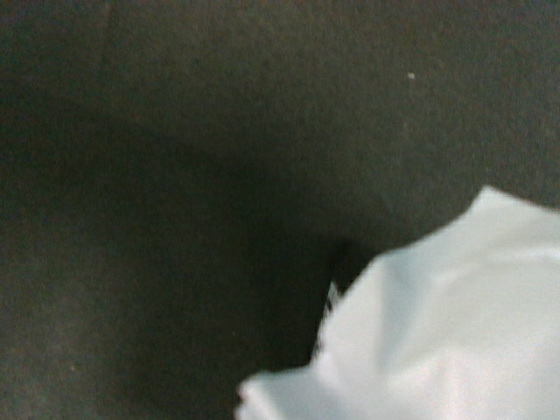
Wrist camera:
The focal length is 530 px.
Say the depth of the surface at [3, 372]. Measure in cm. Leave out the unit. -> 21.8
What is the depth value of the surface at [31, 234] (cm)? Leave out the unit. -> 21.7
Work out how far the surface at [128, 95] is from the camera's viewpoint. Measure in cm. Leave out the unit. -> 21.5
Let me know the depth of the surface at [166, 387]. Measure in cm. Leave out the unit. -> 21.7
distance from camera to the surface at [532, 51] (cm)? Leave out the unit. -> 21.1
Camera distance of the surface at [58, 301] (cm)? Leave out the unit. -> 21.7
Measure the straight-line distance from the surface at [532, 51] to the surface at [3, 372]. Measure in cm. Leave out the unit. -> 24.8
